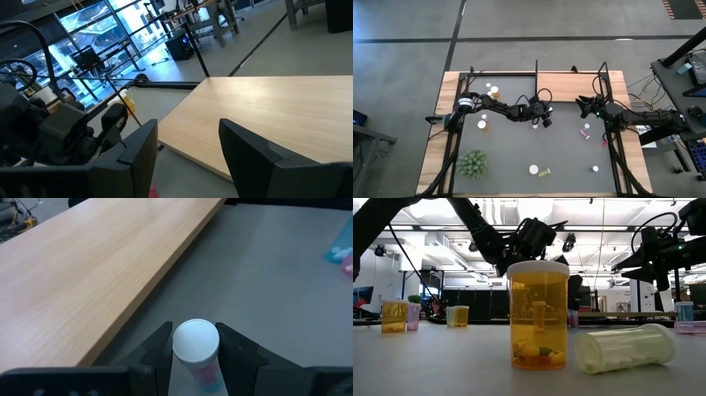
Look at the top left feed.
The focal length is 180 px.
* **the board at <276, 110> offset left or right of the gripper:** 11 centimetres to the right.
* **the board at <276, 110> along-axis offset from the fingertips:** 10 centimetres.
